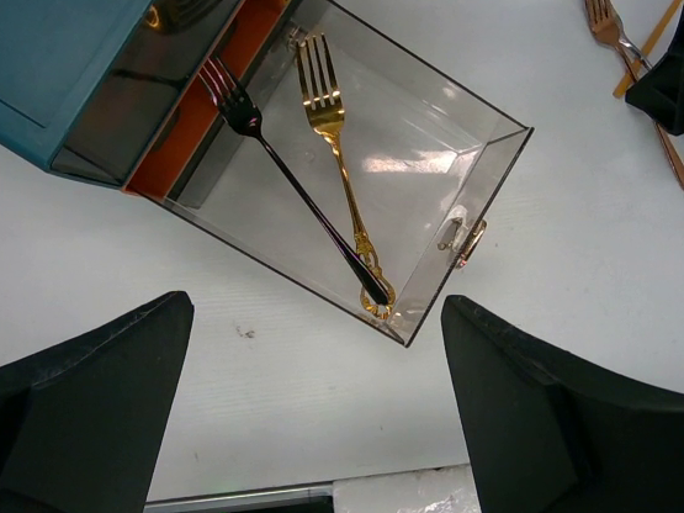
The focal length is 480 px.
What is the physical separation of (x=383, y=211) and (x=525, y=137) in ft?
0.52

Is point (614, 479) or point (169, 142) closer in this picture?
point (614, 479)

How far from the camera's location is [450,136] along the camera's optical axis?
43.0 cm

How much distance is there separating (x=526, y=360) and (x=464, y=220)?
0.24 metres

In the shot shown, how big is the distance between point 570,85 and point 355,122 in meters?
0.20

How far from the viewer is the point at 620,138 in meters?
0.44

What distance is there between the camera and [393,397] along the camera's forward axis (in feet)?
1.41

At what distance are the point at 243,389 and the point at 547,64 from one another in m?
0.40

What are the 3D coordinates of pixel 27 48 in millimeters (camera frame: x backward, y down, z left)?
(-185, -82, 124)

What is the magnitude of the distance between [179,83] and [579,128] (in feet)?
1.16

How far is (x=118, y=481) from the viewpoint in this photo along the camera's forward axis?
101 millimetres

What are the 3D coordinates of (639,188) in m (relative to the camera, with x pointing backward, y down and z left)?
(-0.439, -0.062, -0.271)

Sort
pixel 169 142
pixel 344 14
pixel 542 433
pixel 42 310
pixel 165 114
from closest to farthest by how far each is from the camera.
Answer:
pixel 542 433
pixel 165 114
pixel 344 14
pixel 169 142
pixel 42 310

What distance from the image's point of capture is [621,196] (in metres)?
0.44

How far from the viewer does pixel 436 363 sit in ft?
1.42

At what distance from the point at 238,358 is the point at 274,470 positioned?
104 mm

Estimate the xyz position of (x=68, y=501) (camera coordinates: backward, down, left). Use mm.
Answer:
(-82, 42, 47)

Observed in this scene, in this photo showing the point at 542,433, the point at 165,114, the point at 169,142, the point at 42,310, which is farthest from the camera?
the point at 42,310

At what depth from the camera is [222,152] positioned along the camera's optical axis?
0.41 metres

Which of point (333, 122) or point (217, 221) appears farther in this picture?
point (217, 221)

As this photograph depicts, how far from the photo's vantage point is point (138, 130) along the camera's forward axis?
0.24 metres

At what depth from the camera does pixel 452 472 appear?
1.422ft
